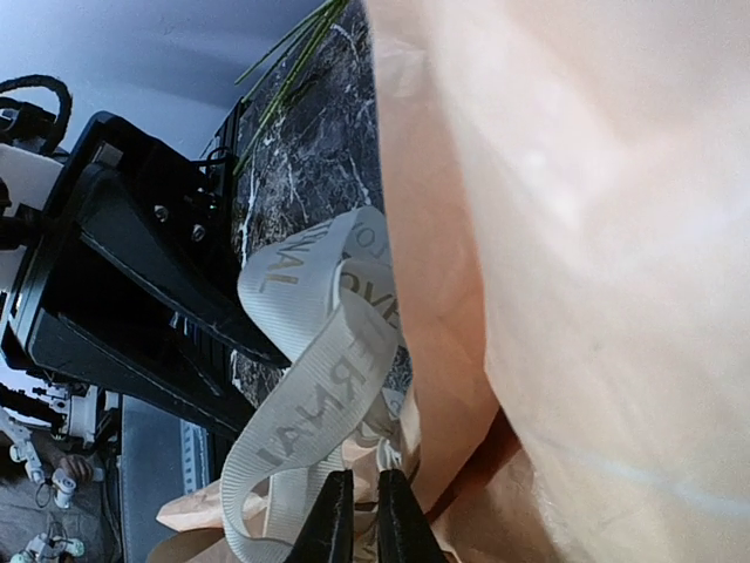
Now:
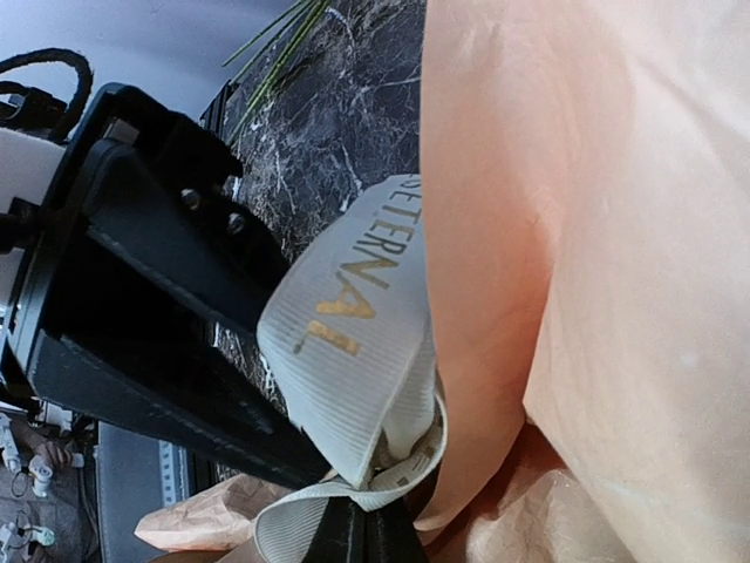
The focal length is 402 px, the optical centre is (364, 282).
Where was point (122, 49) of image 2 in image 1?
[137, 71]
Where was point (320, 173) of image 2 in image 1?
[330, 183]
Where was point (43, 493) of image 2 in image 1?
[66, 504]
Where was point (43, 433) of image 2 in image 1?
[66, 448]
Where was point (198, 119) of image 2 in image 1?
[213, 136]
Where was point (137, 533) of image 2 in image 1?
[159, 518]
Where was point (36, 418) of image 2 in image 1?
[60, 430]
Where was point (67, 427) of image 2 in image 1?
[90, 439]
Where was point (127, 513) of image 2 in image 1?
[149, 519]
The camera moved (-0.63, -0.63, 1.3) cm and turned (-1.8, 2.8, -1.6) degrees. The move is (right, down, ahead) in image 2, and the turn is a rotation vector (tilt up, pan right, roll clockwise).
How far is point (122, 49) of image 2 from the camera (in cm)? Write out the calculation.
Match in image 1: (137, 71)
Lens distortion: too large to triangulate
Depth ≈ 40.1 cm
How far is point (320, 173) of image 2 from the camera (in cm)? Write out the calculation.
Match in image 1: (330, 183)
Lens distortion: small
Without the rotation = (330, 183) rotated by (1.8, -2.8, 1.6) degrees = (313, 168)
Disparity in x = 313 - 320 = -7 px, too small to triangulate
Depth ≈ 26.6 cm
